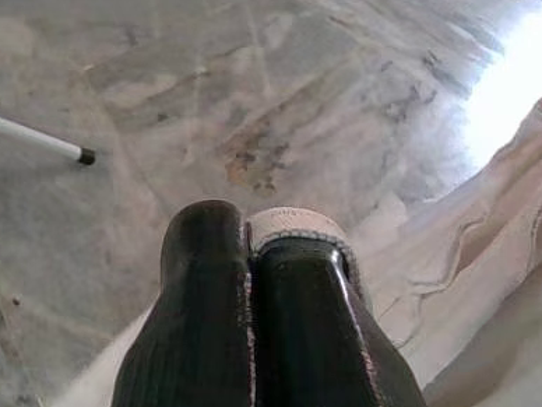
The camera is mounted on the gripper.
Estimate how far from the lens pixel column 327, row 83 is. 139.7 centimetres
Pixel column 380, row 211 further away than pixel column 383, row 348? Yes
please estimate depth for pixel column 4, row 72 103.4 centimetres
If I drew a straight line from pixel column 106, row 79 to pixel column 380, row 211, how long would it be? 61.9 centimetres
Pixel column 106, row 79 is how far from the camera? 112.3 centimetres
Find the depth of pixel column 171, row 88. 117.5 centimetres
